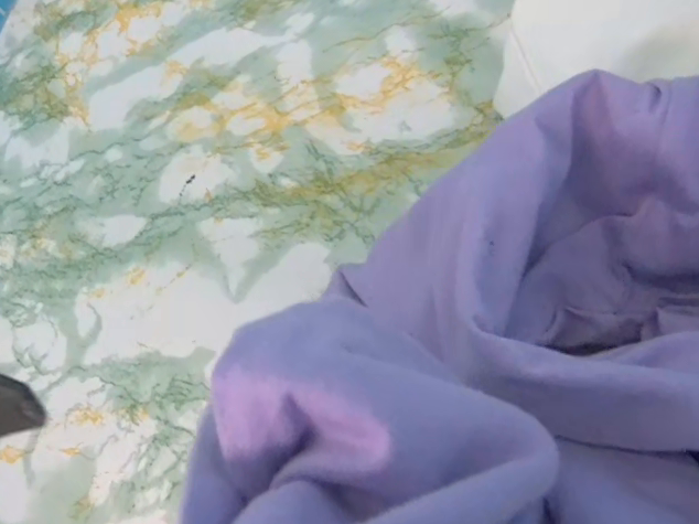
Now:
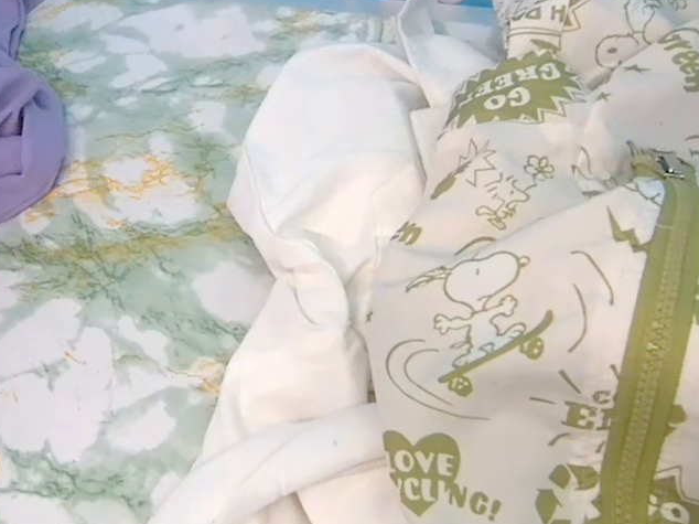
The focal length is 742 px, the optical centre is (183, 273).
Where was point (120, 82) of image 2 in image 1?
out of view
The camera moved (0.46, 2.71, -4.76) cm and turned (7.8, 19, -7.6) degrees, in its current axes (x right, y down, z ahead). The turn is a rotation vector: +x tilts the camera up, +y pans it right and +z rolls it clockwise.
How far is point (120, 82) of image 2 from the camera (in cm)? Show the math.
Same point in image 1: out of view, so can't triangulate
Depth by eye ≈ 57.6 cm
